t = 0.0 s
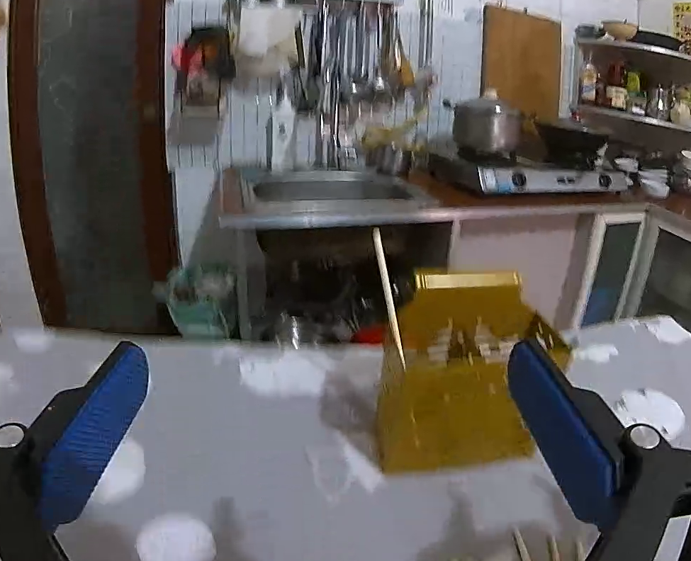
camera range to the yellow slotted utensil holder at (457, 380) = 0.32 metres.
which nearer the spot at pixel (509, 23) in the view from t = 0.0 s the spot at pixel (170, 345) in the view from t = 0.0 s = The spot at pixel (170, 345) in the view from t = 0.0 s.
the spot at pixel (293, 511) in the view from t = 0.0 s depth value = 0.32 metres.
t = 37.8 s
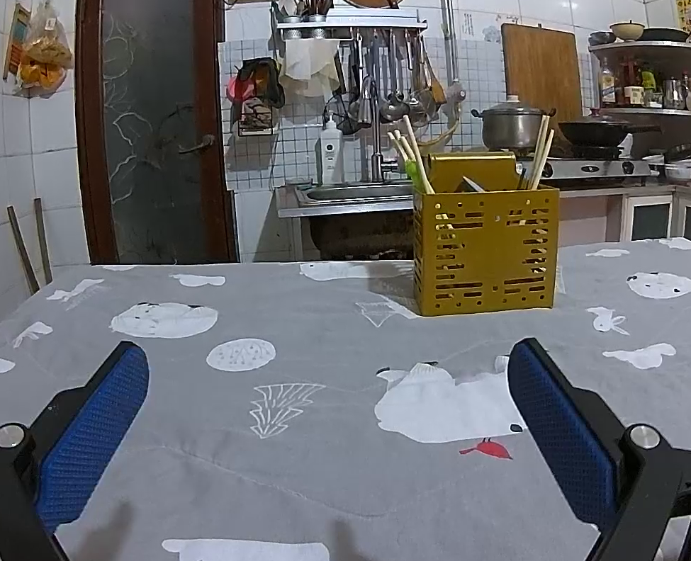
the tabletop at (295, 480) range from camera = 0.23 metres.
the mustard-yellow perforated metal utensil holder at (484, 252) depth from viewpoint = 0.43 metres.
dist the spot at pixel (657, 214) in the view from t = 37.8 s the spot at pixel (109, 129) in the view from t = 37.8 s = 2.19 metres.
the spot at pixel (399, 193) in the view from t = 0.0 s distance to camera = 1.26 metres.
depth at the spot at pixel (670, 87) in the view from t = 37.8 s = 1.46 metres.
